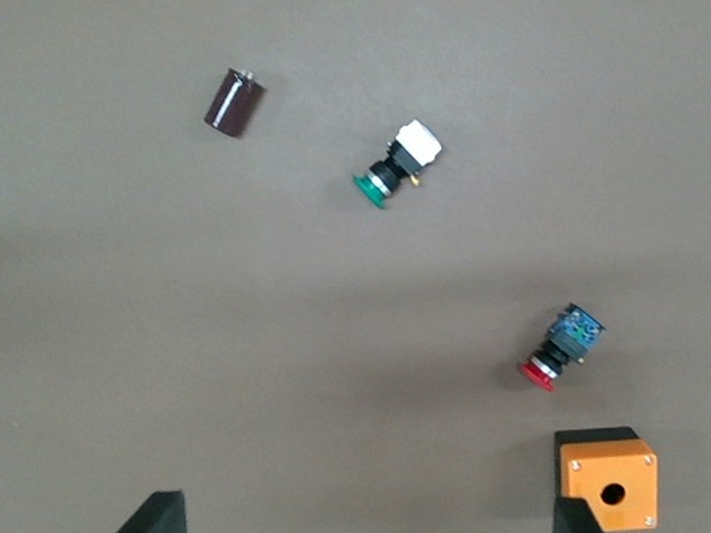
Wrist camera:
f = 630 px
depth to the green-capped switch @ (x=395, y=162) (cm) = 54
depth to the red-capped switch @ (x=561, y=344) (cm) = 54
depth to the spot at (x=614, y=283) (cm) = 56
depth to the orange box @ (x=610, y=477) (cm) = 52
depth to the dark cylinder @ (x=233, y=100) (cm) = 55
